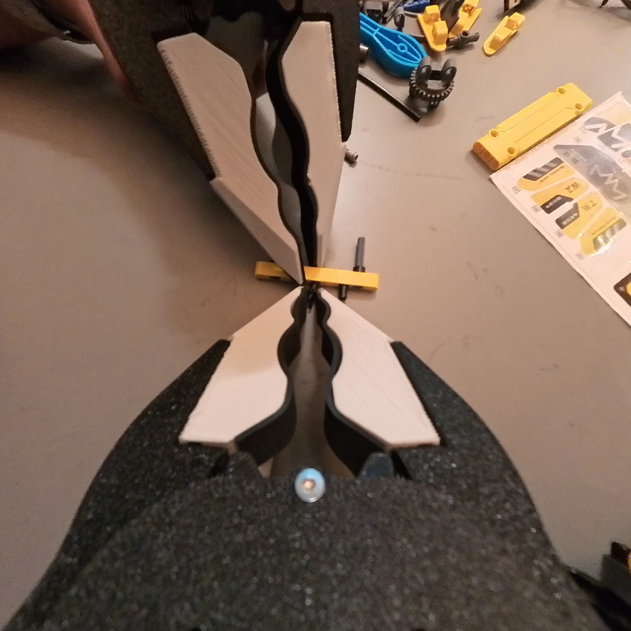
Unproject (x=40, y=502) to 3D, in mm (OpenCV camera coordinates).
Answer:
(-134, 91, 129)

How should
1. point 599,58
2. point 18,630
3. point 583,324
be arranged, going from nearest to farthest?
point 18,630 → point 583,324 → point 599,58

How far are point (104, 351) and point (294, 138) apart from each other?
0.149 m

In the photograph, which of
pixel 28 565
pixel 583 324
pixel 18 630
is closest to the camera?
pixel 18 630

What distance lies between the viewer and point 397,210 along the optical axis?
17.1 centimetres

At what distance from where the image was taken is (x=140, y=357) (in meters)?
0.146

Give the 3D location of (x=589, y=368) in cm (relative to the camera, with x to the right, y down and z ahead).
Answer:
(15.3, 3.0, 15.1)

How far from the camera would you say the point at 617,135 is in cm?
18.8

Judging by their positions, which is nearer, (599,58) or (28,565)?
(28,565)

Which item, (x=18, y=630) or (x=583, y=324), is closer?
(x=18, y=630)

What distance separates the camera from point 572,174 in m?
0.179

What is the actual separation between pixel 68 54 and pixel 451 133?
27.8 centimetres

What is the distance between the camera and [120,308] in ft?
0.498

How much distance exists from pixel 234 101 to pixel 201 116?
13mm

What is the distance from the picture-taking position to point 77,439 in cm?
13.6

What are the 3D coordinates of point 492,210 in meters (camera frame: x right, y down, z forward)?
(0.114, -0.067, 0.172)

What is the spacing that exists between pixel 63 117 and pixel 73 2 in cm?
9.5

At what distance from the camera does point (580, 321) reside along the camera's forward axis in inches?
6.18

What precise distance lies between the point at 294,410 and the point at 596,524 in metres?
0.173

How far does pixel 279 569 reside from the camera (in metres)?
0.042

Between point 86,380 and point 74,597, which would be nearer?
point 74,597

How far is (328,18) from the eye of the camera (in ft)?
0.340

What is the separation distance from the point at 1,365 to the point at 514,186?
12.67 inches
